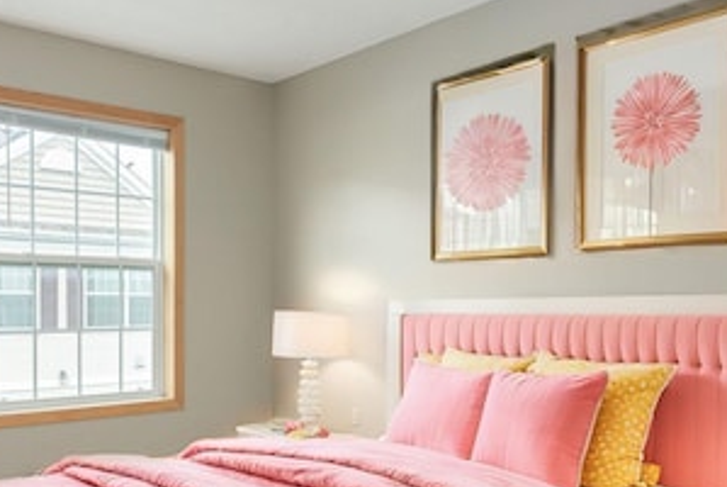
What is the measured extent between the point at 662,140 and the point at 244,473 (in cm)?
198

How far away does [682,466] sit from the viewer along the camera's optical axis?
2.82 m

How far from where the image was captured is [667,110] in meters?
3.07

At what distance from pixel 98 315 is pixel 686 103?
2968 millimetres

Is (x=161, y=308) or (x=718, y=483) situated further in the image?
(x=161, y=308)

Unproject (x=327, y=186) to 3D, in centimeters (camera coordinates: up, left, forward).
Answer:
(32, 23, 446)

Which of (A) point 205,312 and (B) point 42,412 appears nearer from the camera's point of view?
(B) point 42,412

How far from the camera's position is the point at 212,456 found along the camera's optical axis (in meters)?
2.54

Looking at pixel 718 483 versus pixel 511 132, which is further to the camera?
pixel 511 132

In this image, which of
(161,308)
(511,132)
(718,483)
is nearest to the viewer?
(718,483)

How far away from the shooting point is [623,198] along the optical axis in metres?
3.19

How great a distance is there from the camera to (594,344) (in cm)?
308

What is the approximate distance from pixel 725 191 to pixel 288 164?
8.30ft

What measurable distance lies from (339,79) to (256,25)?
0.69m

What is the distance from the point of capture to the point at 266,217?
4.76 meters

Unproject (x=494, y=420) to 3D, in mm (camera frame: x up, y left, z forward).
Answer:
(-612, -443, 2674)

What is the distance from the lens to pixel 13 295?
147 inches

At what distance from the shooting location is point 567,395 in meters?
2.60

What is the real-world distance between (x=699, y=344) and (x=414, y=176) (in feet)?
5.37

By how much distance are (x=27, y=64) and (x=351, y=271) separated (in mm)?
1983

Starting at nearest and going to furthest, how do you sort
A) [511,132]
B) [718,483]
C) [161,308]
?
[718,483], [511,132], [161,308]

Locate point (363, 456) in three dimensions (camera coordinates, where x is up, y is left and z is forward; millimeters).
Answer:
(-650, 5, 2309)

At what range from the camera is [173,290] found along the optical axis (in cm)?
430
